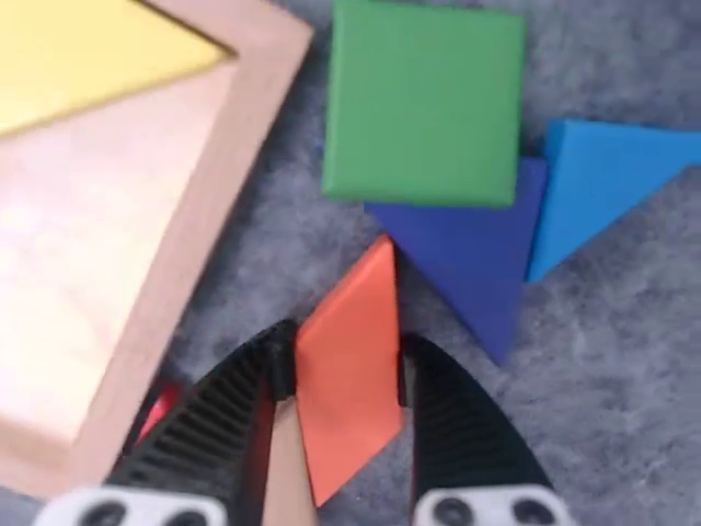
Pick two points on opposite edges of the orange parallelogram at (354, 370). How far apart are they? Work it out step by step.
Real size ~ 2.4 cm
Opposite edges: (295, 373), (399, 369)
Size in the image = sqrt((399 - 295)**2 + (373 - 369)**2) = 104 px
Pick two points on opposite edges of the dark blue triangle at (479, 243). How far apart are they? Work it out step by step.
Real size ~ 3.2 cm
Opposite edges: (432, 284), (546, 186)
Size in the image = sqrt((546 - 432)**2 + (284 - 186)**2) = 150 px
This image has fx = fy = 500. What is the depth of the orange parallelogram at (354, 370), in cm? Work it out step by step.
Depth = focal length * real size / size in the image = 500 * 2.4 / 104 = 11.5 cm
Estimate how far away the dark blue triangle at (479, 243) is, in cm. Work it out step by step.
Depth = focal length * real size / size in the image = 500 * 3.2 / 150 = 10.7 cm
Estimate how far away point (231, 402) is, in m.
0.096
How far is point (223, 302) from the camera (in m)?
0.119
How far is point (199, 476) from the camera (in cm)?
7.9
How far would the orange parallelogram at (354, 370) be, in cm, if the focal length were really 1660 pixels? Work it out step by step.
Depth = focal length * real size / size in the image = 1660 * 2.4 / 104 = 38.3 cm
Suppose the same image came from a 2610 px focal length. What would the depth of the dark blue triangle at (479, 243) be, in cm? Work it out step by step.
Depth = focal length * real size / size in the image = 2610 * 3.2 / 150 = 55.7 cm
